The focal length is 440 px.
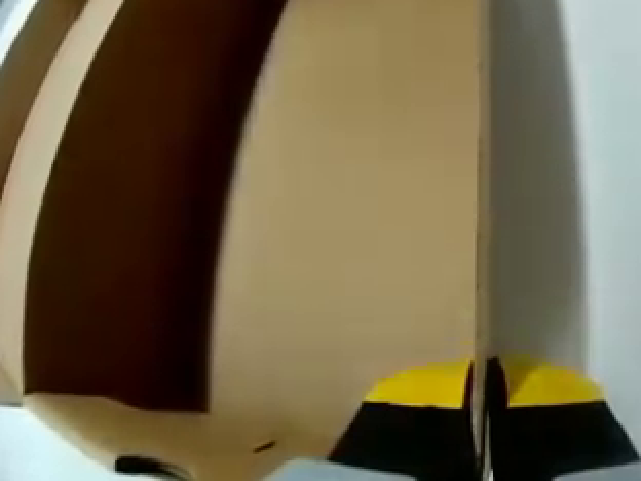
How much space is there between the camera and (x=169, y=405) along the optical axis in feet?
0.620

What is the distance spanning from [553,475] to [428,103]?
0.161 meters

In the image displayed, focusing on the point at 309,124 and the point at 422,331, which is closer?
the point at 422,331

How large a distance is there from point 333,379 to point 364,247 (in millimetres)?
55

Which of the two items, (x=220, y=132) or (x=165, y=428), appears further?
(x=220, y=132)

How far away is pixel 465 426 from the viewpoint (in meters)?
0.074

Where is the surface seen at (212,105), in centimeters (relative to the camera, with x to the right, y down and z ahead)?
(-6.1, -6.7, 22.0)

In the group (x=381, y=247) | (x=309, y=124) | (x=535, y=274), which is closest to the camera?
(x=535, y=274)

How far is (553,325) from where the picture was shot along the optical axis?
0.140 metres

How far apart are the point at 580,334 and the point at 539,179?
64 mm

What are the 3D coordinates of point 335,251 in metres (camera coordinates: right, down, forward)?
(0.006, 0.005, 0.181)

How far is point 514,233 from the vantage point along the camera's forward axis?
0.155 meters

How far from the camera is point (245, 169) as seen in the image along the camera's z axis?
21.4 centimetres

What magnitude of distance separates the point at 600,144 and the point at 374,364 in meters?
0.128

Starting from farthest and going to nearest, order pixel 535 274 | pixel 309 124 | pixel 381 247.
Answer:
pixel 309 124
pixel 381 247
pixel 535 274

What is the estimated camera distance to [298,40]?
0.739 ft

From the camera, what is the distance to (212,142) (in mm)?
223

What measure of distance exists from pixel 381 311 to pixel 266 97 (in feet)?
0.417

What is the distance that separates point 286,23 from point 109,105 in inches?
4.81

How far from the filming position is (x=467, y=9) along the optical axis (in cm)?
18.5

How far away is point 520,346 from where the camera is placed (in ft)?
0.473

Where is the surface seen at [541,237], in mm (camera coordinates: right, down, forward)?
(83, 0, 150)

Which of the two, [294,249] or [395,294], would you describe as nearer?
[395,294]
